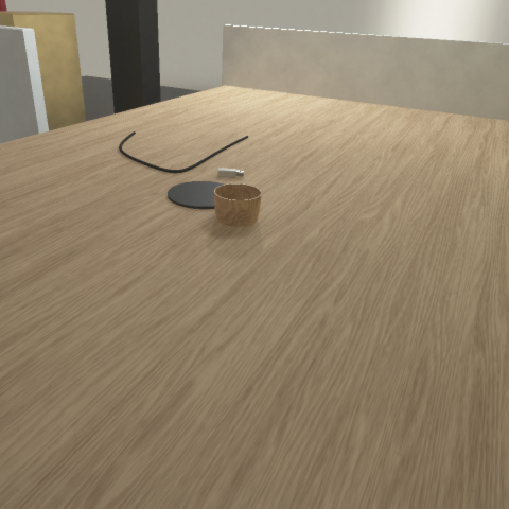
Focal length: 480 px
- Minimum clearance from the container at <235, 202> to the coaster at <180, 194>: 0.011 m
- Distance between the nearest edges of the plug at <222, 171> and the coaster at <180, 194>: 0.036 m
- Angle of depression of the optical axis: 28°
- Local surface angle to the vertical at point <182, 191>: 90°
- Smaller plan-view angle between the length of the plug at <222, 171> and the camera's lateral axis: 3°
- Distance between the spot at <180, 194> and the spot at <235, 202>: 0.126 m
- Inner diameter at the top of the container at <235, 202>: 0.058 m
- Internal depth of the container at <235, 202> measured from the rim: 0.032 m
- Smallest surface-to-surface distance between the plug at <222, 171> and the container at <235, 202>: 0.127 m
